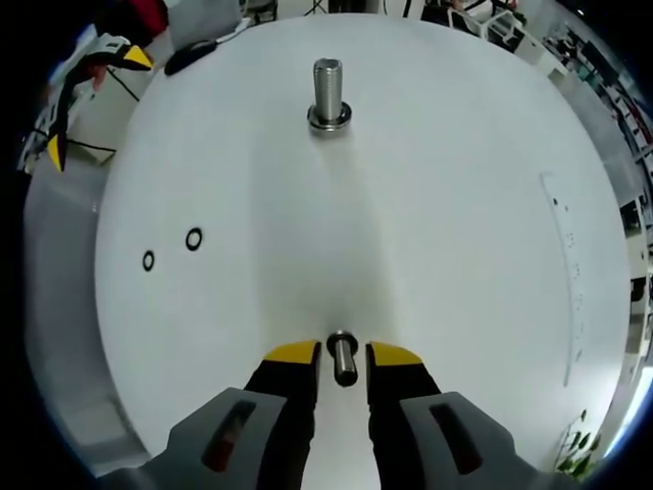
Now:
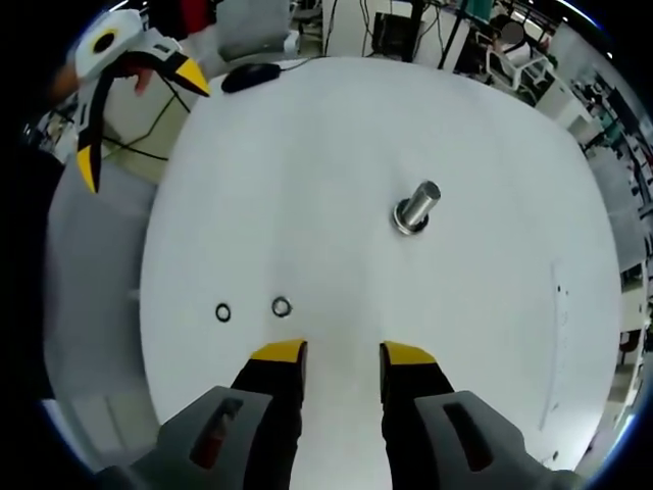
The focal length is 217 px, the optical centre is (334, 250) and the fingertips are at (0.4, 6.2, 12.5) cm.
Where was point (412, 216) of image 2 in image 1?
[327, 109]
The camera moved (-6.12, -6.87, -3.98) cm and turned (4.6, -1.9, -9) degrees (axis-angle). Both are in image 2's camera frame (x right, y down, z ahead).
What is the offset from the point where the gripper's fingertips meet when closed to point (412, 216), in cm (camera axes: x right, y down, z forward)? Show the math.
Same point in image 1: (327, 109)
Lens distortion: too large to triangulate
Depth by eye ≈ 18.1 cm
Right of the camera ≈ 6.9 cm
Down from the camera ≈ -2.9 cm
Offset = (right, down, depth) - fingertips = (6.9, -2.9, 18.1) - (0.4, 6.2, 12.5) = (6.5, -9.1, 5.6) cm
Would the fingertips close on that exact spot? no
